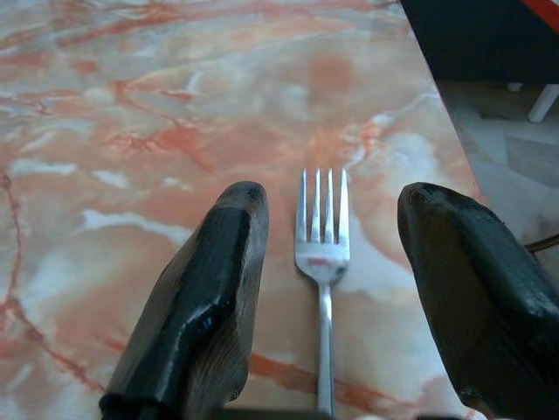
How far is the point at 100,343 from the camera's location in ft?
0.421

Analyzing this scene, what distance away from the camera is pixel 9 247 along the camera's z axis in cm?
15.9

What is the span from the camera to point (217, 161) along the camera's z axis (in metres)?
0.198

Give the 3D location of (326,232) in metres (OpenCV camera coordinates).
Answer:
(0.022, 0.013, 0.160)

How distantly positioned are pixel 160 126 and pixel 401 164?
0.149 m

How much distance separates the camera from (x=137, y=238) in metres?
0.162

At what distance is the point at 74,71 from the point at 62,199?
14.9cm

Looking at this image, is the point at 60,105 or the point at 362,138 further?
the point at 60,105

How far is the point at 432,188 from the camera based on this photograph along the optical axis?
0.299 feet

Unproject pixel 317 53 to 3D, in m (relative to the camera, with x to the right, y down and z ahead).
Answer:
(0.033, -0.125, 0.292)

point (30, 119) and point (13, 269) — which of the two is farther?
point (30, 119)

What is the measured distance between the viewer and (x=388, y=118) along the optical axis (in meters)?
0.225

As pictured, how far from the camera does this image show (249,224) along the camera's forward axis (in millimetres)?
73

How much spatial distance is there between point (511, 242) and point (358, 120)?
17.1cm

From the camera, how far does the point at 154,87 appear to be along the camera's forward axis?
10.07 inches

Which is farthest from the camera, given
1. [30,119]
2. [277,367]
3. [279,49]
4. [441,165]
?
[279,49]

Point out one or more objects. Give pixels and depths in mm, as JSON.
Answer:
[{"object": "fork", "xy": [324, 255], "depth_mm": 152}]

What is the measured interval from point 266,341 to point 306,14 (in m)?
0.334
